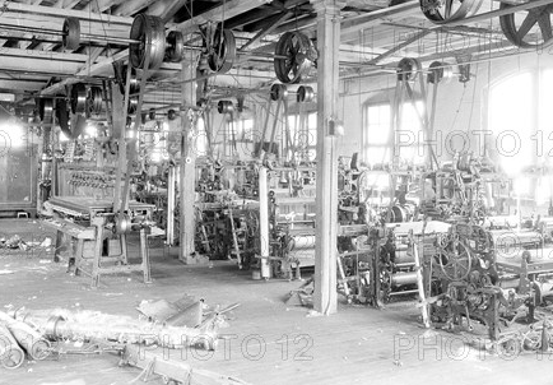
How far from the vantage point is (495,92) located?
1157 centimetres

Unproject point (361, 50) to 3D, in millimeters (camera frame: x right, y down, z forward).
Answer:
(1295, -2174, 9824)

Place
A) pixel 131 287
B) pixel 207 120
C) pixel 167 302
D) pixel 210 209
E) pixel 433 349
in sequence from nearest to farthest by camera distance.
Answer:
1. pixel 433 349
2. pixel 167 302
3. pixel 131 287
4. pixel 210 209
5. pixel 207 120

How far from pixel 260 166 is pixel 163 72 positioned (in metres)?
2.91

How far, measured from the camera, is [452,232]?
19.3ft

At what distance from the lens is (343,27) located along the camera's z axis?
7615mm

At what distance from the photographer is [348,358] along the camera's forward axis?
16.3 feet

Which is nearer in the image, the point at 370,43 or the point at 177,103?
the point at 370,43

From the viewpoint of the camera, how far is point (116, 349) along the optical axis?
193 inches

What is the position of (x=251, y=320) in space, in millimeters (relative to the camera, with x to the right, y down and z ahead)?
(-239, 1225, 6134)

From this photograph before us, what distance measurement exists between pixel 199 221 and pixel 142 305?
423cm

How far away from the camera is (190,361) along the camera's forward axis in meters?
4.83

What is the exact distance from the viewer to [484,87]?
38.2 feet

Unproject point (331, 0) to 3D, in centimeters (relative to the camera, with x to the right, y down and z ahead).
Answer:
(55, -191, 637)

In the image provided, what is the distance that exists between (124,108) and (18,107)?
34.9 feet

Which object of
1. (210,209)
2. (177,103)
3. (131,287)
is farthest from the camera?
(177,103)

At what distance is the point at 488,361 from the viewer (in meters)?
4.93

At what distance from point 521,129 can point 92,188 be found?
24.6ft

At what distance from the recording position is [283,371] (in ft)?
15.2

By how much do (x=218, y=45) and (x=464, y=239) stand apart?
3.18 m

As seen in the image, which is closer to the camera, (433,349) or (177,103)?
(433,349)

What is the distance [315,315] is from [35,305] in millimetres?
2904

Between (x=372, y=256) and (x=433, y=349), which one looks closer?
(x=433, y=349)
